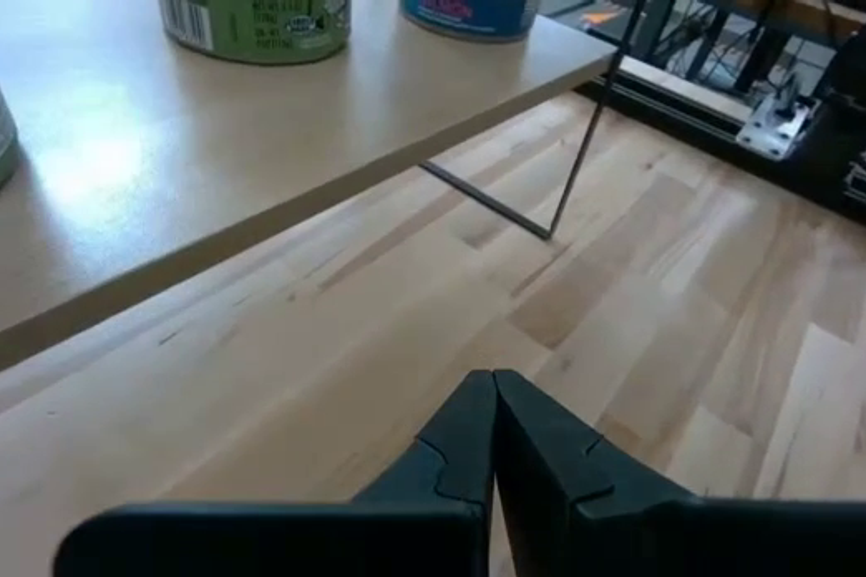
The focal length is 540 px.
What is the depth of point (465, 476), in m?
0.06
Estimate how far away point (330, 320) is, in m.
0.33
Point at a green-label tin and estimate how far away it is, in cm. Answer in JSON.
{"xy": [266, 32], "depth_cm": 21.5}
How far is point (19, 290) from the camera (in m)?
0.12
